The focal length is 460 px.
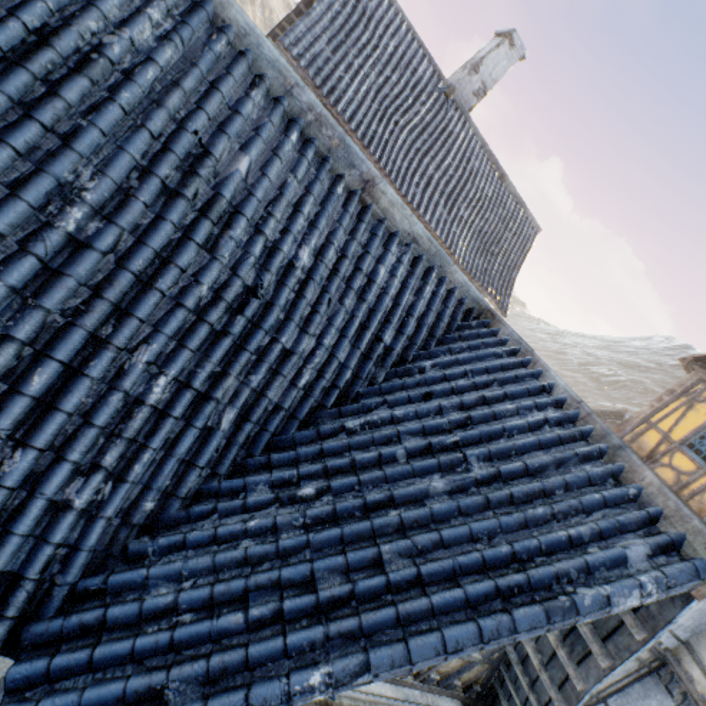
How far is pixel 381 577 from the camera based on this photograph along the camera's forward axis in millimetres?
2687

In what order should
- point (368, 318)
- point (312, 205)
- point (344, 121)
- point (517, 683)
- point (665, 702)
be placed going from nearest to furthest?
point (312, 205) → point (368, 318) → point (517, 683) → point (344, 121) → point (665, 702)

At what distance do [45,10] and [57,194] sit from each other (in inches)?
39.0

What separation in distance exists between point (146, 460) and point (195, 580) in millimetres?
792

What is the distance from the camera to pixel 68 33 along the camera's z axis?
259 centimetres

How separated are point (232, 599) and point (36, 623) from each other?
1003 millimetres

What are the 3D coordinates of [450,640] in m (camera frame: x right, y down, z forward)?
(0.50, 1.48, 2.40)

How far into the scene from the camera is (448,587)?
265cm

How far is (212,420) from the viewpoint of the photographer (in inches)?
131

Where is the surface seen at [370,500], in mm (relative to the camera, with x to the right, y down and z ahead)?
(120, 988, 3120)

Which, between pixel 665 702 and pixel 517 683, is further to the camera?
pixel 665 702

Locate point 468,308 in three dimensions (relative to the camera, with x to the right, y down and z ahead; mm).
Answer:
(1271, -493, 4958)

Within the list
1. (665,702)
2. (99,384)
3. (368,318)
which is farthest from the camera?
(665,702)

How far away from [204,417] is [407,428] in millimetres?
1527

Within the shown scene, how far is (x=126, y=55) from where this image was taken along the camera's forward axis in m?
2.80

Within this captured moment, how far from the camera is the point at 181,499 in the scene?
3131mm

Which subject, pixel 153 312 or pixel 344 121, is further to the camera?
pixel 344 121

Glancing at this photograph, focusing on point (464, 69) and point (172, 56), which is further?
point (464, 69)

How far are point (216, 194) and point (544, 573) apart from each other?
10.4 feet

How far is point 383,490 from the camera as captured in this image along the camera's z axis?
324cm

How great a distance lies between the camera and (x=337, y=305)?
12.7ft

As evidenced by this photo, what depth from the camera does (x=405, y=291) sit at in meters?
4.31

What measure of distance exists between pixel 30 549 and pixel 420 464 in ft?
7.81
